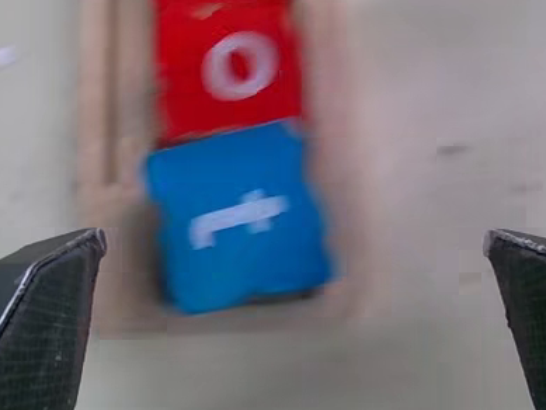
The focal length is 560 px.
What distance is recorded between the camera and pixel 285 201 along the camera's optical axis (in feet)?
0.360

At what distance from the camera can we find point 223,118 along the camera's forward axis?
0.120 m

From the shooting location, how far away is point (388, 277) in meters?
0.116

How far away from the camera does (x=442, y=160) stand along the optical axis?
0.121 meters

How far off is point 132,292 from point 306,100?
2.25 inches

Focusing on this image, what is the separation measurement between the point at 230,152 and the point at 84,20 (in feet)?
0.182

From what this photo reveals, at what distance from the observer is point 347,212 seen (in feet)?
0.394

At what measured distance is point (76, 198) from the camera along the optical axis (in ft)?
0.414

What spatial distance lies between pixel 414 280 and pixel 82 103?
0.086m

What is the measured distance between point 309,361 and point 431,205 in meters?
0.042

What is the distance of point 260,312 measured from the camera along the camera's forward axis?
117 mm

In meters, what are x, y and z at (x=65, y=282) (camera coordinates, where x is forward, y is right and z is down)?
(0.080, -0.031, 0.011)

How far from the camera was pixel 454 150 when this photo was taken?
12.1 centimetres

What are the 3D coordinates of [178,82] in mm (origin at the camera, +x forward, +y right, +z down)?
(122, -21, -27)

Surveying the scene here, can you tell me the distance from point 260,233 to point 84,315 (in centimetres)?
3.6

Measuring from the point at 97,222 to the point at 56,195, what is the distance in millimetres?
12

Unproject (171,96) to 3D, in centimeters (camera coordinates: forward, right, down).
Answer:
(12.2, -2.2, -2.4)

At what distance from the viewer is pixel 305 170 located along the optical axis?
0.113 m
